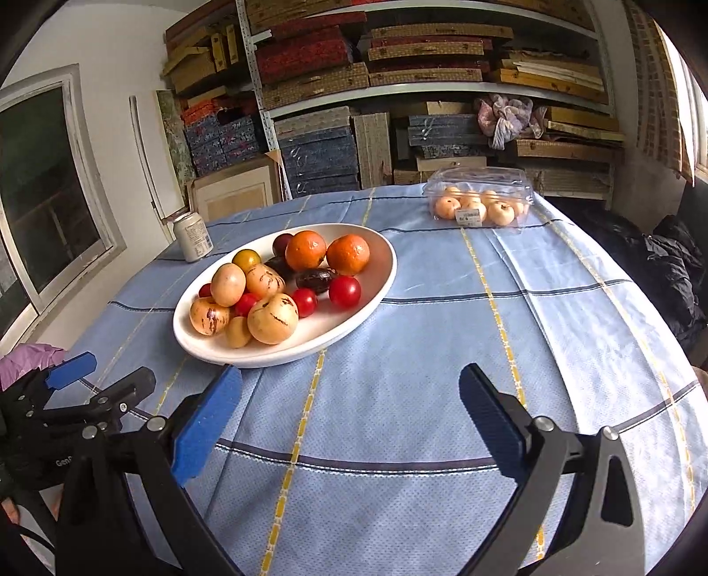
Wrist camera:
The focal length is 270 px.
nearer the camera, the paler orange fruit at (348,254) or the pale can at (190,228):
paler orange fruit
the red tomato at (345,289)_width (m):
0.030
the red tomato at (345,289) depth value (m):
0.248
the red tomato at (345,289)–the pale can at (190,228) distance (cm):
36.7
